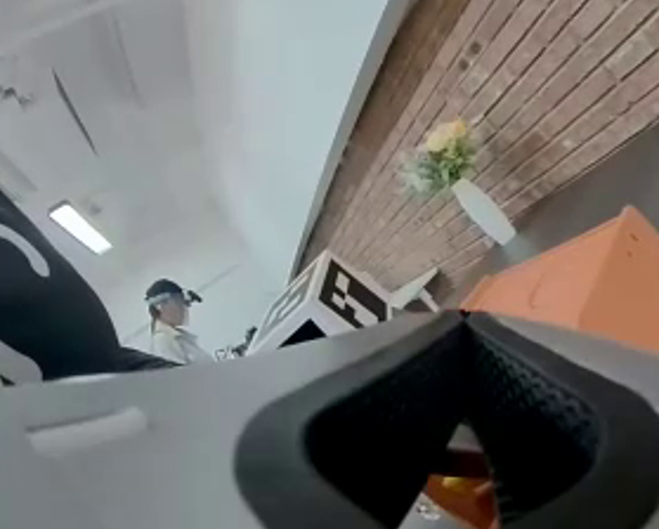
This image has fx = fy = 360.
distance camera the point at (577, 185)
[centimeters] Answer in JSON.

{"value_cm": 66.5}

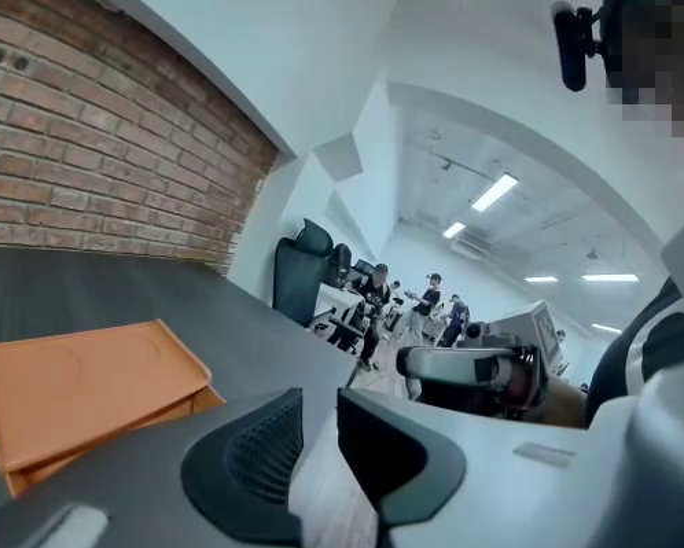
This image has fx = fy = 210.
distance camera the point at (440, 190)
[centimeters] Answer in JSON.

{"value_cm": 358.6}

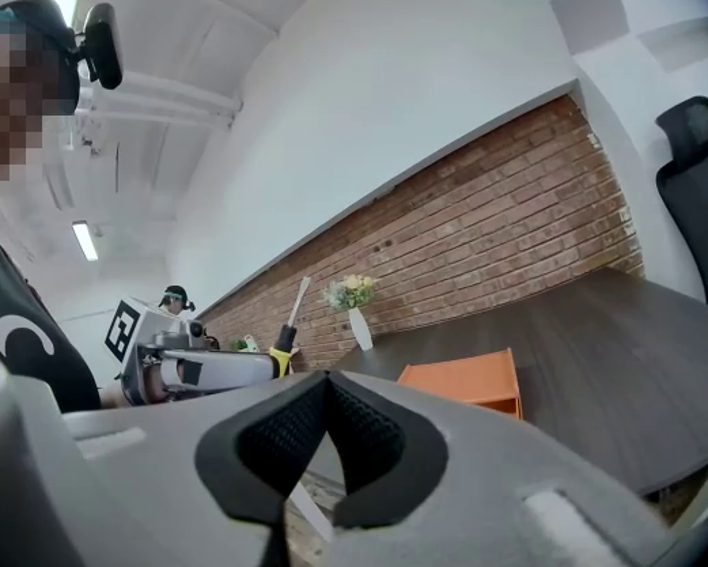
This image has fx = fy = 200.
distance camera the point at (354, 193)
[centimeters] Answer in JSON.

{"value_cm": 92.2}

